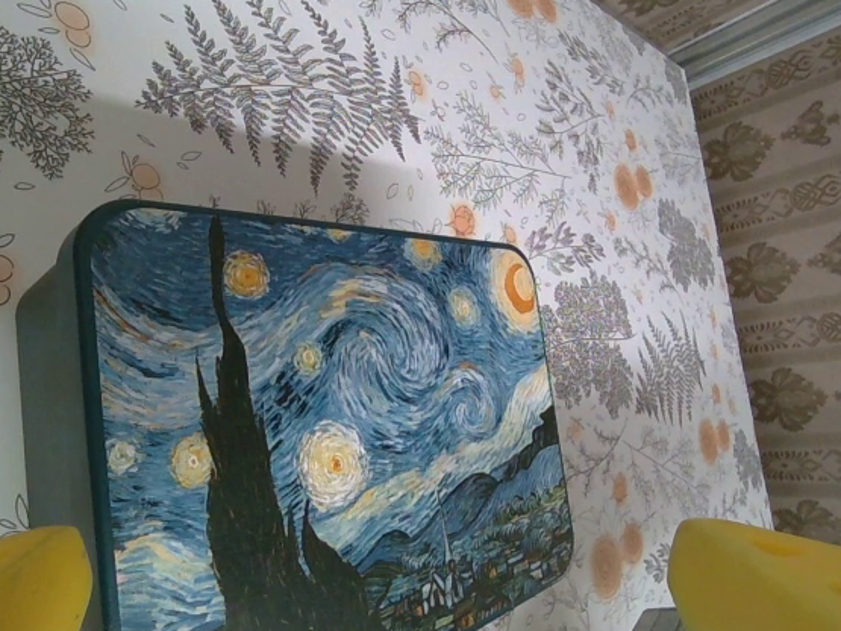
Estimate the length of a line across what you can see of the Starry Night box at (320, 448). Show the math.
True size ≈ 18.1 cm
Endpoints: (26, 448), (558, 448)
Apparent size = 558 - 26 = 532 px
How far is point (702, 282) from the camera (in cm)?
58.4
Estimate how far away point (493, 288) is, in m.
0.218
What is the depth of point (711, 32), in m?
0.653
